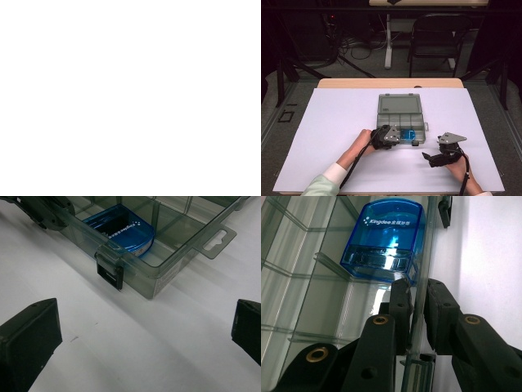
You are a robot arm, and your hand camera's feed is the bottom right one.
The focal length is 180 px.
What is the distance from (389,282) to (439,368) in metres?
0.07

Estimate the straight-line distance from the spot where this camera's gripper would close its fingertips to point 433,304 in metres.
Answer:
0.03

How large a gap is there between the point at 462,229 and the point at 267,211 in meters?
0.15

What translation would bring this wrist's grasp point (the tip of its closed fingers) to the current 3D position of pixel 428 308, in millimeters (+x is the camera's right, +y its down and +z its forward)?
(0, 5, -25)

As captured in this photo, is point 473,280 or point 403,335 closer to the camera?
point 403,335

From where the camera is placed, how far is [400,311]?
2.87 inches

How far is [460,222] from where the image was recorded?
0.435 feet

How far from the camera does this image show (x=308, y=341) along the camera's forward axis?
0.11m

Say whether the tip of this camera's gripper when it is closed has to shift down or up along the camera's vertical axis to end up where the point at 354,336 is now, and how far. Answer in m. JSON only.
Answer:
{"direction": "down", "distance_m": 0.029}

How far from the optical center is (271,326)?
0.15 m

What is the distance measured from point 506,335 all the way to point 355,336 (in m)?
0.10

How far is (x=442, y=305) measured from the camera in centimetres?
7.1

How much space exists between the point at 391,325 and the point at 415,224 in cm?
8.0

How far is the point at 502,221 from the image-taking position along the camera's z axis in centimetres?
12.2

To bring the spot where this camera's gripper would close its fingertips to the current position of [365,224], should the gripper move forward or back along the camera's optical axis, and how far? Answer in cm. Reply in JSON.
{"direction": "forward", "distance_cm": 1.9}

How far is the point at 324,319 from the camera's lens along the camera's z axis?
0.398 feet

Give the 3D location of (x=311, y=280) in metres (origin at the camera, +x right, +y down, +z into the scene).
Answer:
(-0.047, -0.008, 0.107)

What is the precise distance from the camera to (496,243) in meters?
0.12

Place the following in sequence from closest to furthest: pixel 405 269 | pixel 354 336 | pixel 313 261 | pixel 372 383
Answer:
pixel 372 383, pixel 405 269, pixel 354 336, pixel 313 261

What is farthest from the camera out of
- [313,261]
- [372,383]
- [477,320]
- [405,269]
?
[313,261]

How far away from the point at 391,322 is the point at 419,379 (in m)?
0.03

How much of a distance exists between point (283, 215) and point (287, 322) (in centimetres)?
9.1

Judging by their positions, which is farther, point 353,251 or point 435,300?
point 353,251

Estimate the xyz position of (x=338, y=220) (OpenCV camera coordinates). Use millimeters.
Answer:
(-36, -51, 125)

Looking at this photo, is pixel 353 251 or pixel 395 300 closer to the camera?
pixel 395 300

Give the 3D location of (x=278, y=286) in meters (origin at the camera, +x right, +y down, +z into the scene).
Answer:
(-0.098, -0.007, 0.161)

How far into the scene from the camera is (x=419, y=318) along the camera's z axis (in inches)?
3.19
